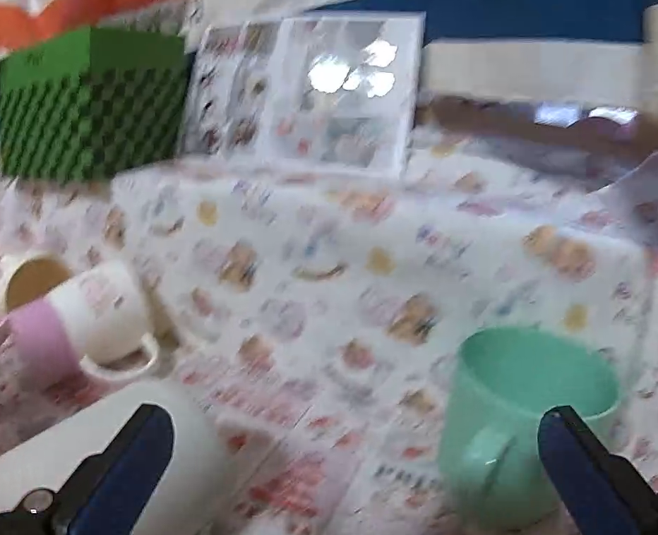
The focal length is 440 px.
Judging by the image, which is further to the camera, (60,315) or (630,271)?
(60,315)

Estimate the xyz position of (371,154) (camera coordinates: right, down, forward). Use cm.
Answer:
(3.5, -9.5, 35.7)

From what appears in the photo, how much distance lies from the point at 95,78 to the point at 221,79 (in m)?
0.136

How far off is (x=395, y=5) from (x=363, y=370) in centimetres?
32.4

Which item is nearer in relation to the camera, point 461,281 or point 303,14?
point 461,281

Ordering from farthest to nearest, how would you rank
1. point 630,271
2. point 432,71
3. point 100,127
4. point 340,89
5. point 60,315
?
point 340,89 → point 432,71 → point 100,127 → point 60,315 → point 630,271

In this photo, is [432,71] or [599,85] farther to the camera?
[432,71]

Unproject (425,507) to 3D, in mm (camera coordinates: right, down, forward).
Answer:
(52, 133, 210)

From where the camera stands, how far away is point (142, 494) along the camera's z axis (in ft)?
0.272

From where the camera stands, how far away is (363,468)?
24.1cm

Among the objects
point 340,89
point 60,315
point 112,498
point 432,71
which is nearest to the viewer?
point 112,498

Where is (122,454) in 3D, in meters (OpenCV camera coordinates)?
(-0.045, 0.040, 0.079)

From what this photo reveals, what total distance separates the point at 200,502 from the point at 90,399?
164 millimetres

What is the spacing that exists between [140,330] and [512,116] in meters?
0.362

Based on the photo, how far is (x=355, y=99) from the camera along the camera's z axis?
361 millimetres

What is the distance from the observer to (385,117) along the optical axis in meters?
0.355

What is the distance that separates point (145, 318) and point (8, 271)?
0.470 ft

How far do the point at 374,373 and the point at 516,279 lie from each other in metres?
0.122

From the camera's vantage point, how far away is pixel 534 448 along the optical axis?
0.162m

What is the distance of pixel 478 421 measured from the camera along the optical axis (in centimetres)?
17.8

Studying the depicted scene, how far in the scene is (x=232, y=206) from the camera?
30.0 cm

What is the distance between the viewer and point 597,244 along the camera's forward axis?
8.84 inches

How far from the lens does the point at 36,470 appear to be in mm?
126
